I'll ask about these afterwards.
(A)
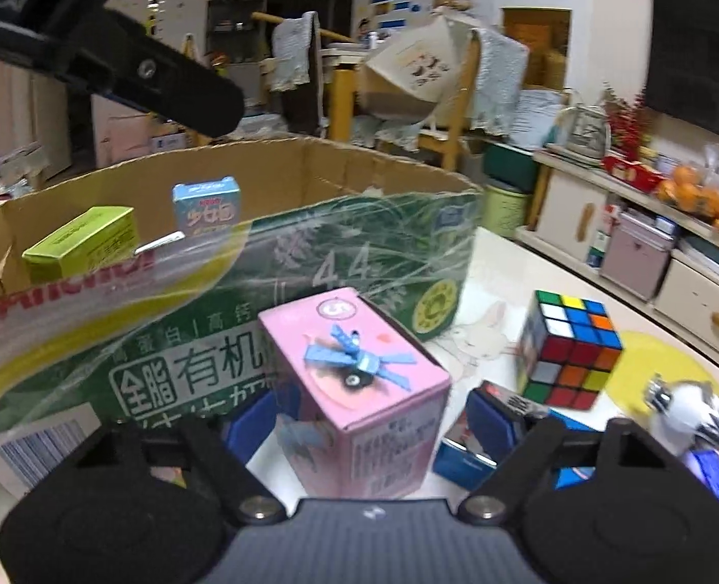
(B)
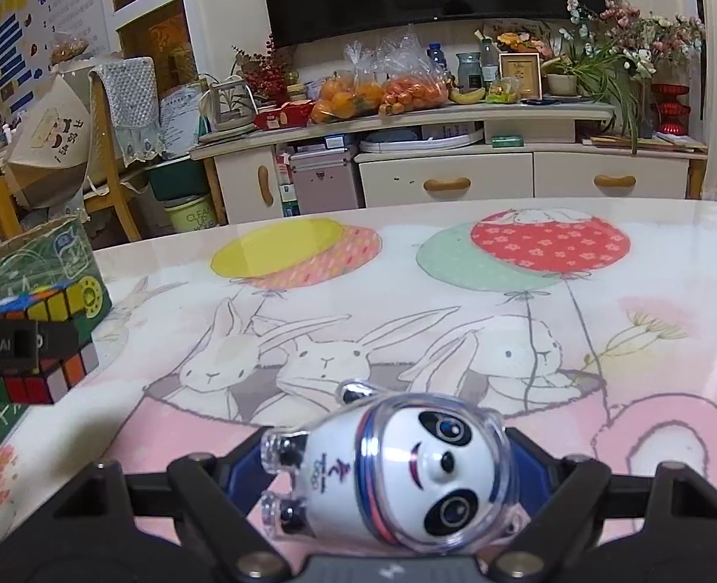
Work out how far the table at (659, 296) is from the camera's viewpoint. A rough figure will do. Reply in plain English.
Seen from the camera, the table at (659, 296) lies at a depth of 242mm.

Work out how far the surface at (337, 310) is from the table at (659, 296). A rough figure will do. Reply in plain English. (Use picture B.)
Going straight from the surface at (337, 310) to the table at (659, 296) covers 220mm.

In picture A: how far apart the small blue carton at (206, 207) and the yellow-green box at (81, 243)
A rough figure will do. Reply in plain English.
distance from the small blue carton at (206, 207) to the yellow-green box at (81, 243) is roughly 84mm

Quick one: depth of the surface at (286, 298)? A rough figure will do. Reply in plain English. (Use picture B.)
In camera coordinates, the surface at (286, 298) has a depth of 326mm.

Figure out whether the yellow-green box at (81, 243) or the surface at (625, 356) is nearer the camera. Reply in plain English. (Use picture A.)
Out of the surface at (625, 356) and the yellow-green box at (81, 243), closest to the camera is the yellow-green box at (81, 243).

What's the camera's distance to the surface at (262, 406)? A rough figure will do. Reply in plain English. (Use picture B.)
The estimated depth of the surface at (262, 406) from the camera is 225mm.

